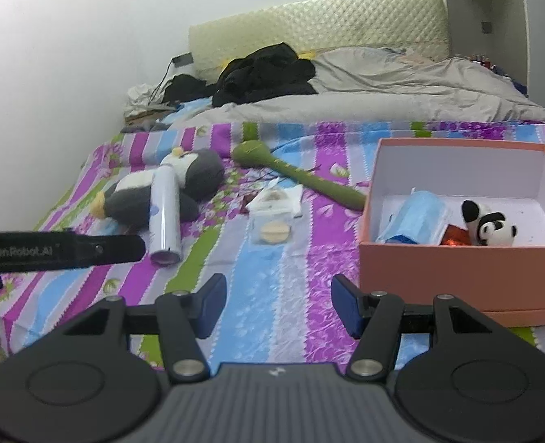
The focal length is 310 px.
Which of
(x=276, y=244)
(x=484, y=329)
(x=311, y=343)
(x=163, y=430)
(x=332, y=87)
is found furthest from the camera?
(x=332, y=87)

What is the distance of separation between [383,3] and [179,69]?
1.573m

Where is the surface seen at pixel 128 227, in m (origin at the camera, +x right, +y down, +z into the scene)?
(-0.336, 0.016, 0.652)

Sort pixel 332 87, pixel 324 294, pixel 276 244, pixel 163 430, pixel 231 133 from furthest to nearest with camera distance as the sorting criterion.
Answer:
pixel 332 87 → pixel 231 133 → pixel 276 244 → pixel 324 294 → pixel 163 430

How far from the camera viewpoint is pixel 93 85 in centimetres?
150.1

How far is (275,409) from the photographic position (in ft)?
0.166

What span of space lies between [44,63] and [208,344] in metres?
1.633

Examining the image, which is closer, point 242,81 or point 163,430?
point 163,430

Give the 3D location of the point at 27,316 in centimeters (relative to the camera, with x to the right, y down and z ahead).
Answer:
(-47.7, 19.1, 42.7)

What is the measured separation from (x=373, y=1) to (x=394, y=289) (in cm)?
201.6

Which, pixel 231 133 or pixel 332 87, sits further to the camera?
pixel 332 87

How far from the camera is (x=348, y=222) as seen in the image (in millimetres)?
512

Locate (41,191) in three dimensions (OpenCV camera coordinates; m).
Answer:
(-1.125, -0.132, 1.156)

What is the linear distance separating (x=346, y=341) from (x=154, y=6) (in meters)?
2.510

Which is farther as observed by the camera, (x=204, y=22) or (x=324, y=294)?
(x=204, y=22)

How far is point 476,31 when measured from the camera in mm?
1460

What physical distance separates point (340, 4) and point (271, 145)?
4.905 ft

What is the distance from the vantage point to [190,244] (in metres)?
0.558

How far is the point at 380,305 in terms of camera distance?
0.095 metres

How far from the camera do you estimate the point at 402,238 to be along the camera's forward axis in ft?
1.161

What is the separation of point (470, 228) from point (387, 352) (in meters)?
0.408

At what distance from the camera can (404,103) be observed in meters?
0.744

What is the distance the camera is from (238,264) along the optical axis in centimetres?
47.5
